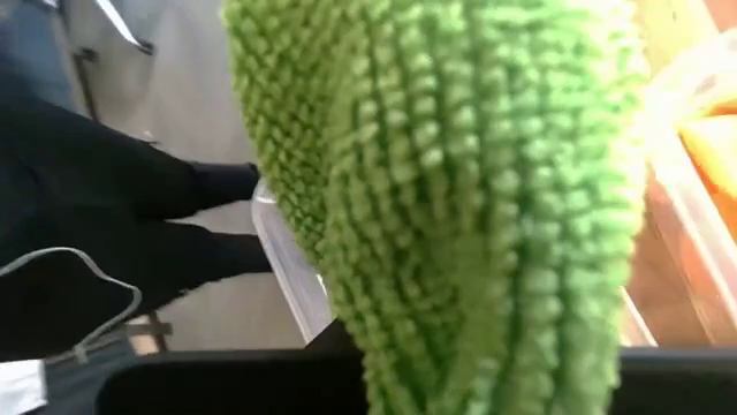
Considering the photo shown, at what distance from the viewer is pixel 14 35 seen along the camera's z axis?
62.51 inches

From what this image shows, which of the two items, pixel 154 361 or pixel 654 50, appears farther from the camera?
pixel 654 50

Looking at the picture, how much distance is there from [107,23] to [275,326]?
63.00 inches

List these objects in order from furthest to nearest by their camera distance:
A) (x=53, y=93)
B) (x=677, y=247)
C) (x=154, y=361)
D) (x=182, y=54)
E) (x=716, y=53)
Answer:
(x=53, y=93)
(x=182, y=54)
(x=677, y=247)
(x=716, y=53)
(x=154, y=361)

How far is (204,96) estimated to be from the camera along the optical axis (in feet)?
5.085

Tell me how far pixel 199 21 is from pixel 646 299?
177.5 cm

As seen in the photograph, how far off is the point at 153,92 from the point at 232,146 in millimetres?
532

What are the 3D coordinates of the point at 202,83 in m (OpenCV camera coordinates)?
(-0.726, -0.519, 1.553)

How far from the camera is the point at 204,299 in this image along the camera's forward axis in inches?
66.57

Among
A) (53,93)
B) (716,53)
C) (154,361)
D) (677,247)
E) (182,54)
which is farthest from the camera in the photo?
(53,93)

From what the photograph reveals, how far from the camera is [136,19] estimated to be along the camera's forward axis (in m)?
1.671

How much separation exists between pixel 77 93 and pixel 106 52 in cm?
29.0

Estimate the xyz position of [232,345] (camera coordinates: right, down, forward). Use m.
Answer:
(-0.634, 0.604, 1.640)

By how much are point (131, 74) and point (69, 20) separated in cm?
48.5

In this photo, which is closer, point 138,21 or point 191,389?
point 191,389

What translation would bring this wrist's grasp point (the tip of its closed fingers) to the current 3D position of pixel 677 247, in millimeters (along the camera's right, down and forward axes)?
(234, 13, 191)

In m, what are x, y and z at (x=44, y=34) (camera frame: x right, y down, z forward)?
(-1.511, -0.791, 1.690)

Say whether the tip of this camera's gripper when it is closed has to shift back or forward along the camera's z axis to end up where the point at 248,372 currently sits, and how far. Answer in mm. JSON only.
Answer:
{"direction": "back", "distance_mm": 74}

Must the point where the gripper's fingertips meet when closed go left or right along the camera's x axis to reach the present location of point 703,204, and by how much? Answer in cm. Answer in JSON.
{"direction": "right", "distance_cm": 14.5}

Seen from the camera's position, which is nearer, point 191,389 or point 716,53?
point 191,389

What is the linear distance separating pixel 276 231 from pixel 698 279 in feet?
1.092

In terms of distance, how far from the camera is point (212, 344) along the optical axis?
1691 millimetres

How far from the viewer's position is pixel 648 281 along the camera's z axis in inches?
12.21

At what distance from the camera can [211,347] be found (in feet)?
5.564

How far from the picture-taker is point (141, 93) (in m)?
1.702

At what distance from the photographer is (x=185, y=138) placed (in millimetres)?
1605

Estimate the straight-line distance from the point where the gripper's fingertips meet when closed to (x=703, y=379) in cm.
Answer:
7.7
